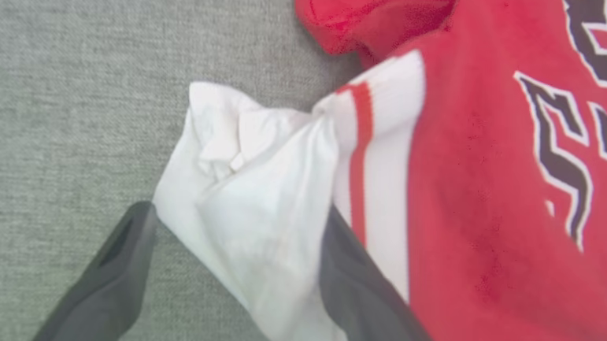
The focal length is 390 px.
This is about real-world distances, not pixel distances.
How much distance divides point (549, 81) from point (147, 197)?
5.93 inches

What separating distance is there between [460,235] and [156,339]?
0.10 m

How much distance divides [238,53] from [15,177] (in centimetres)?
7.8

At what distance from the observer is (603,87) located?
6.58 inches

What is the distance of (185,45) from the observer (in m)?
0.12

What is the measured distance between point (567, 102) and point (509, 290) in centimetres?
7.6

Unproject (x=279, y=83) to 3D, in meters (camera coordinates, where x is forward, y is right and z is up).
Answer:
(0.130, -0.008, 0.029)

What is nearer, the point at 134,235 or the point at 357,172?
the point at 134,235

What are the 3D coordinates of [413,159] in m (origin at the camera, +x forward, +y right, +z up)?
(0.121, 0.032, 0.003)

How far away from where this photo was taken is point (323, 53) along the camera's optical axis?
0.14m

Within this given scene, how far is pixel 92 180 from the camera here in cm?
10.6

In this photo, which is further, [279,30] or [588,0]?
[588,0]

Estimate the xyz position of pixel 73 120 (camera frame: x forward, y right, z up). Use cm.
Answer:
(10.7, -6.9, 1.5)

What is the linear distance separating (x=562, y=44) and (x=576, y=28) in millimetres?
14

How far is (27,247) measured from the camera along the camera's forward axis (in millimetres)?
98

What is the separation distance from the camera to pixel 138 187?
0.362 feet

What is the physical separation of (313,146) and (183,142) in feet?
0.14

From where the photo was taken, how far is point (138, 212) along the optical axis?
0.09 m

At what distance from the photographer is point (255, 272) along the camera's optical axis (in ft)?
0.31

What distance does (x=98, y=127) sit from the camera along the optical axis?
0.11 meters

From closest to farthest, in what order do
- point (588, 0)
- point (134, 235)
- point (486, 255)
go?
point (134, 235)
point (486, 255)
point (588, 0)

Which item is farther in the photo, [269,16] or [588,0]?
[588,0]

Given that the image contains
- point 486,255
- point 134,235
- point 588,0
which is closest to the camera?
point 134,235
